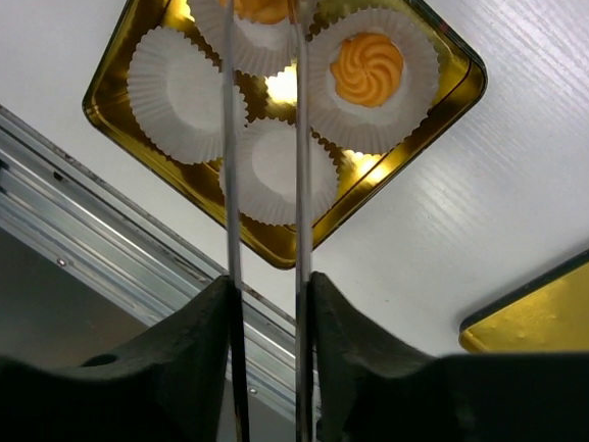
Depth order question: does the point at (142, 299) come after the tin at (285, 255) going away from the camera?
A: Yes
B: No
A
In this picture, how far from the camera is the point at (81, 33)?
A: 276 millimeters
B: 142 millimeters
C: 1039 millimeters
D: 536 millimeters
A
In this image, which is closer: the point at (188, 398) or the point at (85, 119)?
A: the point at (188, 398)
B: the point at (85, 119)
A
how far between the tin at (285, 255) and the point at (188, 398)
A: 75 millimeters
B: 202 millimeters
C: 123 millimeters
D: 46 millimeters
B
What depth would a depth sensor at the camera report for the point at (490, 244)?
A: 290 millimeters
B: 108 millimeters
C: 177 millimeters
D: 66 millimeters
A
